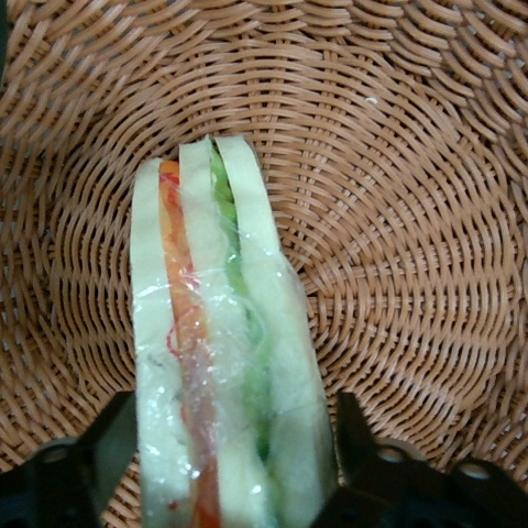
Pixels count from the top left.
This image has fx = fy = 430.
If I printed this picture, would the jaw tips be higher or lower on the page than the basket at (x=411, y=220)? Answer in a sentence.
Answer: The jaw tips are lower in the picture.
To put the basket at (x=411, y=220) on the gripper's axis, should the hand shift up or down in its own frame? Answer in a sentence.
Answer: For pointing at the basket at (x=411, y=220), the required vertical shift in the gripper frame is up.
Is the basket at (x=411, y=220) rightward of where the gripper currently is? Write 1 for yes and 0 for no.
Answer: 1
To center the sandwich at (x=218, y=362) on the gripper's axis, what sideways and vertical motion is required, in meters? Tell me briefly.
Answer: Roughly 0.002 m to the left and 0.034 m up.
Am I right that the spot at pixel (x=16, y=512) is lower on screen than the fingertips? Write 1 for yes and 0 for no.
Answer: 1.
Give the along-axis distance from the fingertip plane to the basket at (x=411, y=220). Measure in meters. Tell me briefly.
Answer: About 0.026 m along the axis.
